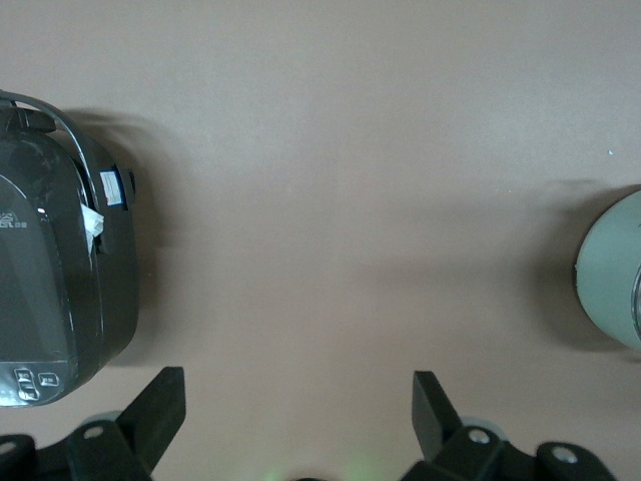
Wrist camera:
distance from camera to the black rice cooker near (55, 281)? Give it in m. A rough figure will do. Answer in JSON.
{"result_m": 0.43}
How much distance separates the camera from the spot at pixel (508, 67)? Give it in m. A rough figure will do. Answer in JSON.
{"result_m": 0.55}
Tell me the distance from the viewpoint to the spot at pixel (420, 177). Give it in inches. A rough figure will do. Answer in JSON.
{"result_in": 23}
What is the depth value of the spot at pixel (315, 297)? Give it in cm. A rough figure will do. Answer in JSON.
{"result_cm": 63}
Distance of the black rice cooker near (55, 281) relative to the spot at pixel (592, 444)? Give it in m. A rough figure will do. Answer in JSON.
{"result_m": 0.85}
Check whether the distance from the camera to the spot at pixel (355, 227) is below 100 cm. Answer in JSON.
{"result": true}
